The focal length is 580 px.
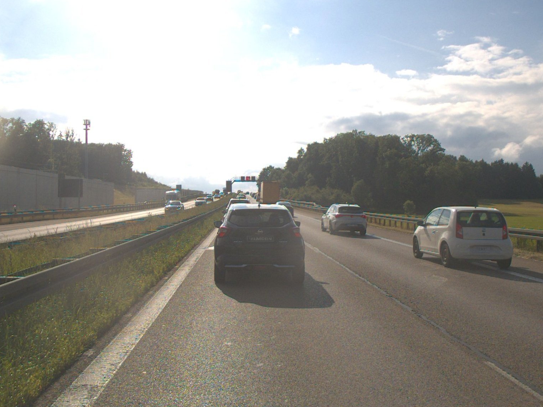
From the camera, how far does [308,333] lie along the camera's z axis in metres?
6.75

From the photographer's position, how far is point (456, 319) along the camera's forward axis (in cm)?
778

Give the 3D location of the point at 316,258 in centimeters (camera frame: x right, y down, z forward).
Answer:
(123, 144, 1571)

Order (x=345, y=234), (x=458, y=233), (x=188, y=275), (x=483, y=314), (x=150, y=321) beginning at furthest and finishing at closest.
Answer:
(x=345, y=234)
(x=458, y=233)
(x=188, y=275)
(x=483, y=314)
(x=150, y=321)

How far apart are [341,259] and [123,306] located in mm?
8948

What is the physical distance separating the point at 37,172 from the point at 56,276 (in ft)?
220

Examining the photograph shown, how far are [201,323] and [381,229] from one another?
89.0 feet

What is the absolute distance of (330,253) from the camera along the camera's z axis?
1747 centimetres

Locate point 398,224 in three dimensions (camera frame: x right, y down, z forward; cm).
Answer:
(781, 121, 3561)

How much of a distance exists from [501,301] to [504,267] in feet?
18.6

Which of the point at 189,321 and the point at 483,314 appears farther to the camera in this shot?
the point at 483,314

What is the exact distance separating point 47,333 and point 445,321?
493cm

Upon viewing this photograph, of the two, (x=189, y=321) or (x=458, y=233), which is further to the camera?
(x=458, y=233)

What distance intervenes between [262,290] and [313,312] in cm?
210

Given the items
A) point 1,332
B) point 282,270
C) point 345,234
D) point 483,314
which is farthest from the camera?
point 345,234

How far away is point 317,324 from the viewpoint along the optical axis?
7.25 meters

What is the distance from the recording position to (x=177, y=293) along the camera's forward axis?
962 cm

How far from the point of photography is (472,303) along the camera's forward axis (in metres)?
9.01

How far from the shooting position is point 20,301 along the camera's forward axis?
5.59 meters

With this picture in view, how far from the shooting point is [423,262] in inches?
601

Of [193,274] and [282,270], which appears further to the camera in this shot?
[193,274]

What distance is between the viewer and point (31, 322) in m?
5.77

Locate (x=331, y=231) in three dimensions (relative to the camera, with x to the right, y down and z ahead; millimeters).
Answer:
(2981, 1359, 28859)
